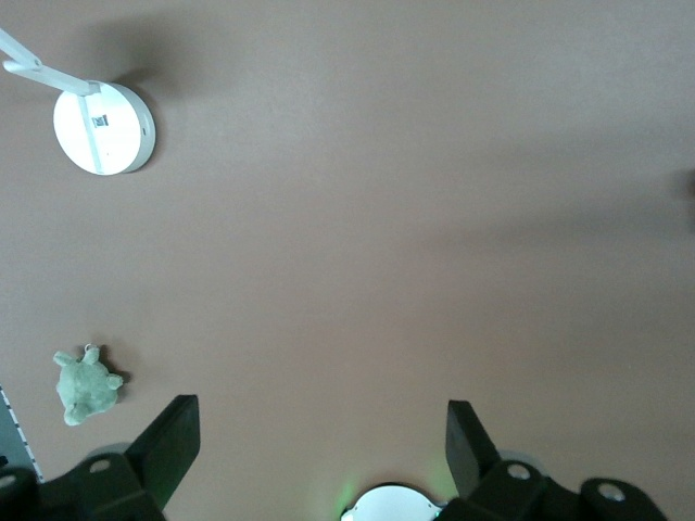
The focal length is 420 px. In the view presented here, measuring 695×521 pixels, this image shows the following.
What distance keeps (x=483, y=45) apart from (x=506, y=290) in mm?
317

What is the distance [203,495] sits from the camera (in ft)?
2.496

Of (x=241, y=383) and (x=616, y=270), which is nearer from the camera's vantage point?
(x=616, y=270)

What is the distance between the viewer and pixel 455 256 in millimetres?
581

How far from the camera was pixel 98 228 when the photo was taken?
24.29 inches

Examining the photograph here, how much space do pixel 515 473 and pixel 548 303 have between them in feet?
1.770

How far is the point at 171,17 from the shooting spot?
1.705 feet

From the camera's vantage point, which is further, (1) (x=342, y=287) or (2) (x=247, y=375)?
(2) (x=247, y=375)

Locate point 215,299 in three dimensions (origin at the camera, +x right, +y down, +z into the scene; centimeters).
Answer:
(-20.4, 5.1, 63.5)

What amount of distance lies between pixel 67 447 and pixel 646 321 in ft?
3.201

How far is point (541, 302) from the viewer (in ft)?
1.932

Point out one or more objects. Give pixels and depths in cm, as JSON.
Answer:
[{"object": "green plush toy", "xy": [87, 385], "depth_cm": 65.6}]

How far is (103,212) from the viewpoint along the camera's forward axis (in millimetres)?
608

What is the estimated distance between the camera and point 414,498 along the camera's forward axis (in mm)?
694

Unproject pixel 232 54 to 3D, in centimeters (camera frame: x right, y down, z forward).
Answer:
(-14.9, -26.5, 52.7)

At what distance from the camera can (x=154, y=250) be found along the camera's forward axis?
2.034 ft

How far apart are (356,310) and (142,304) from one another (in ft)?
1.092

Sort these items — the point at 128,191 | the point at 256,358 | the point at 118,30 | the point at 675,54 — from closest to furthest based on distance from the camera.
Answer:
the point at 675,54 → the point at 118,30 → the point at 128,191 → the point at 256,358
